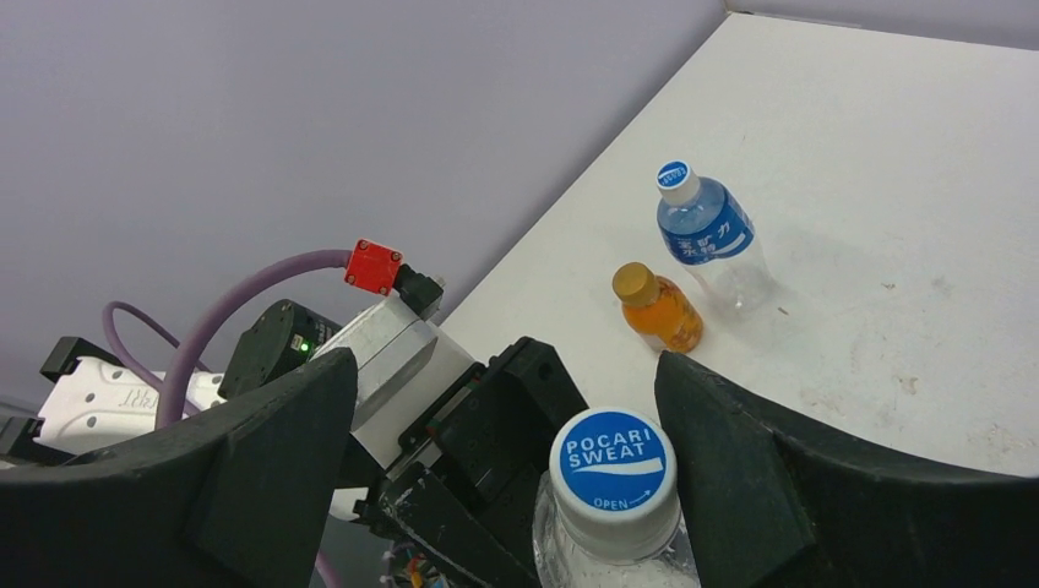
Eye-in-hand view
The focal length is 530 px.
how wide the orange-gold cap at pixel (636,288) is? 1.7 inches
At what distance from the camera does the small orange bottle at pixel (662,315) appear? 20.8 inches
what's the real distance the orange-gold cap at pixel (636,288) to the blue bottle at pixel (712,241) 3.3 inches
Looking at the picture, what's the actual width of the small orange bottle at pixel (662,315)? 2.3 inches
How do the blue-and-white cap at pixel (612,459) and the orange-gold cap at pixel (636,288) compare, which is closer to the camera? the blue-and-white cap
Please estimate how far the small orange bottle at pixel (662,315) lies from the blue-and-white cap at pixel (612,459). 16.7 inches
